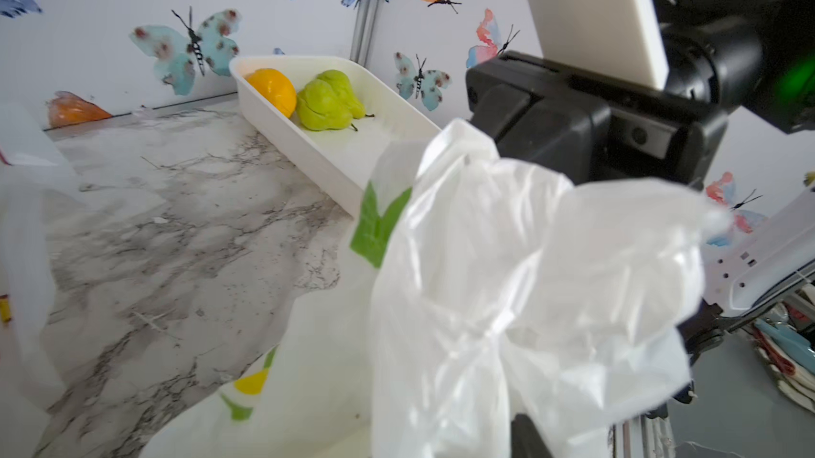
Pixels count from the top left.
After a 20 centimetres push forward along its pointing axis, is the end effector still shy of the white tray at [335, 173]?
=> yep
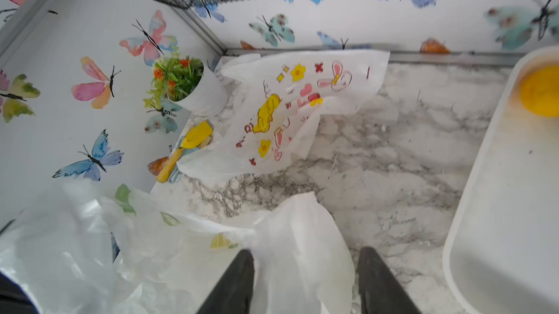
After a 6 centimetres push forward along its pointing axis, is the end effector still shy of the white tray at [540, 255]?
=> yep
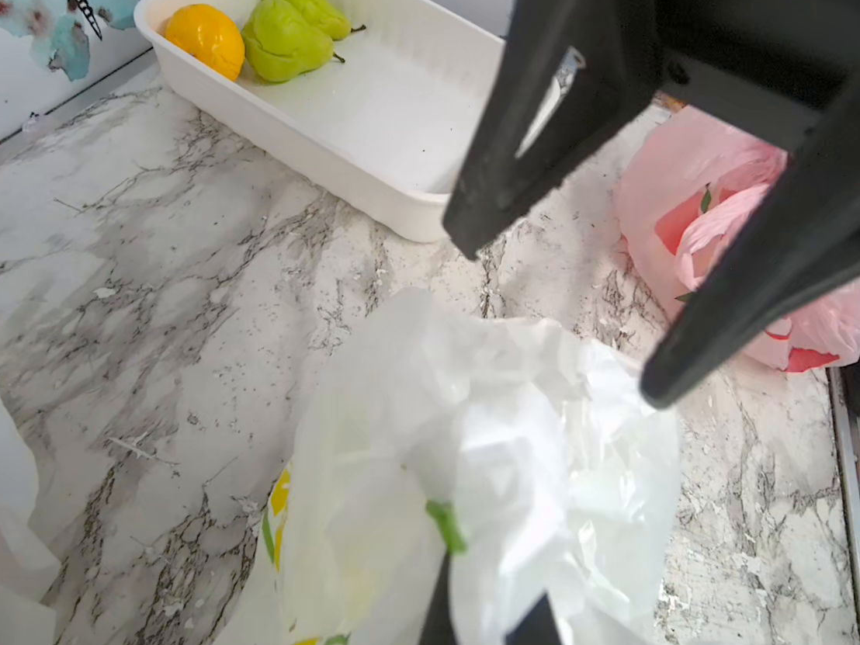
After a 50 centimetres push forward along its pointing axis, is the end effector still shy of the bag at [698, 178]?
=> nope
